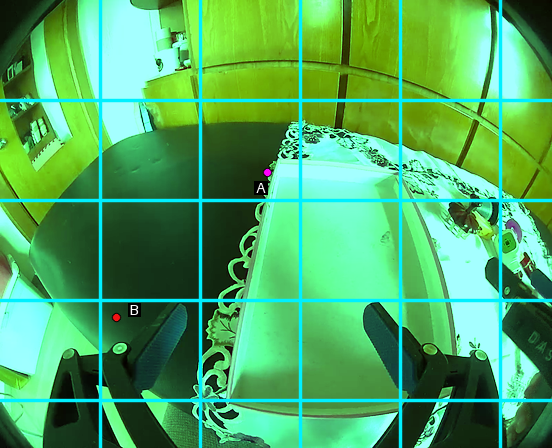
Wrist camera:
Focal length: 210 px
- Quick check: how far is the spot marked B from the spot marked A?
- 299 millimeters
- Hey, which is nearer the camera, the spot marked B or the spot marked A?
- the spot marked B
